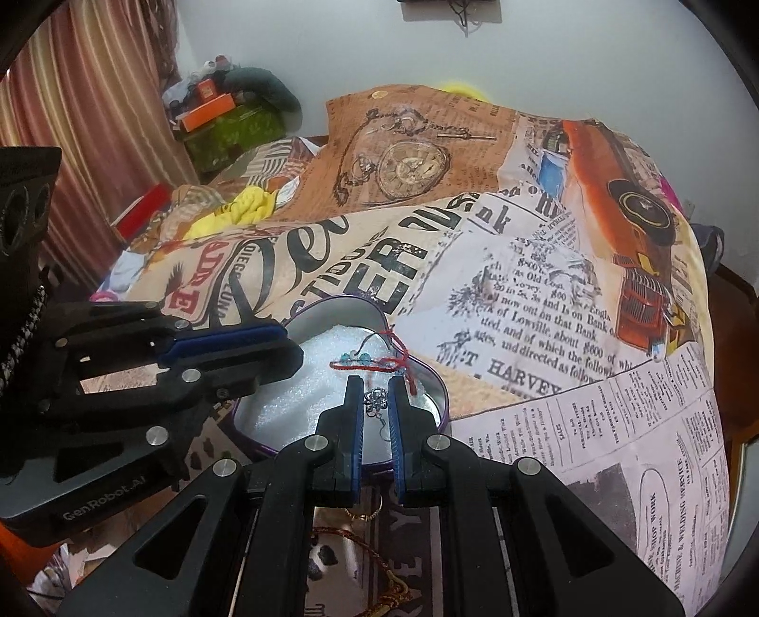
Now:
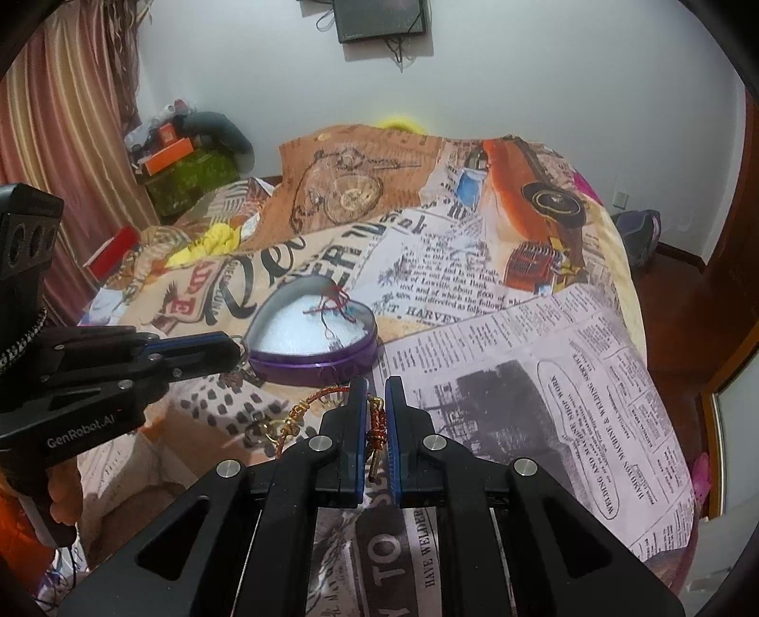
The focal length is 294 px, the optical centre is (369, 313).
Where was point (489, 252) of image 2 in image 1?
[597, 280]
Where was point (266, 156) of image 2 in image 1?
[315, 116]
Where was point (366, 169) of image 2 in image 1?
[429, 136]
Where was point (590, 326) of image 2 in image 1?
[697, 413]
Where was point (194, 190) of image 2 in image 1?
[234, 148]
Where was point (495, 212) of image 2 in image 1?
[581, 210]
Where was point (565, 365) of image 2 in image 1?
[668, 476]
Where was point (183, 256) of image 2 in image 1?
[206, 224]
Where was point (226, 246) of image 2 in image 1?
[258, 213]
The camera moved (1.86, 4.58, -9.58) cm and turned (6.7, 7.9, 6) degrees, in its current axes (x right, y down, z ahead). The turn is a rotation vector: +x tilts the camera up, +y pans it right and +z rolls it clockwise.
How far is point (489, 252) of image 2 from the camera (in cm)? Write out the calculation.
Match in image 1: (597, 280)
Lens distortion: too large to triangulate
Estimated depth ≈ 30.0 cm
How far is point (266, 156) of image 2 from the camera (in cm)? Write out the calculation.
Match in image 1: (315, 116)
Lens distortion: too large to triangulate
Estimated depth ≈ 149.6 cm
